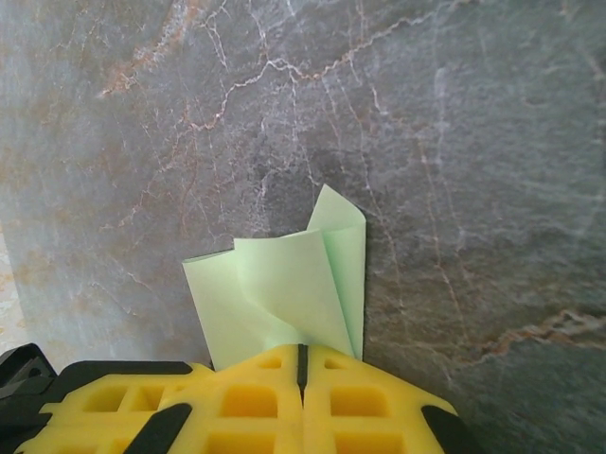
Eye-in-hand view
the spot at pixel (497,112) or the spot at pixel (201,41) farther away: the spot at pixel (201,41)
dist the spot at pixel (201,41) to the spot at pixel (279,137): 3.9 centimeters
the spot at pixel (587,168) camera range: 4.9 centimeters
distance the spot at pixel (278,34) to the spot at pixel (587,168): 6.3 centimeters
the spot at pixel (130,280) z distance from camera: 17.2 centimeters
